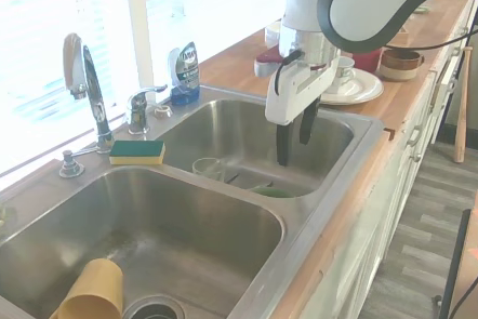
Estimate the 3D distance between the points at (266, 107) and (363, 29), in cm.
18.3
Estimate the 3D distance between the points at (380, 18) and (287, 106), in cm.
17.6
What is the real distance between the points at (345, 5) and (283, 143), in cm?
25.8
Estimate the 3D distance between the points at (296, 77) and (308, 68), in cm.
4.2
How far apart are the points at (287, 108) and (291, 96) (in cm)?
1.8
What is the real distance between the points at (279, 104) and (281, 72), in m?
0.045
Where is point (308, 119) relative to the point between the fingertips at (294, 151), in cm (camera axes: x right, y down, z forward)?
2.5, -5.8, 0.0
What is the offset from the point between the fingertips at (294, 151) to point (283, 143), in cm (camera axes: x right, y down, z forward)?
-2.9, -1.1, -6.2
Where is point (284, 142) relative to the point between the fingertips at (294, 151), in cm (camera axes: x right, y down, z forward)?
-2.8, -1.3, -6.5
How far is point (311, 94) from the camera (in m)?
0.681
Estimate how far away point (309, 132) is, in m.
0.767
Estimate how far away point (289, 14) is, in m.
0.610
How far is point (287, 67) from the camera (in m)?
0.603
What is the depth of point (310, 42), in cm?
60.6
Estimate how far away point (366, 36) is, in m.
0.488
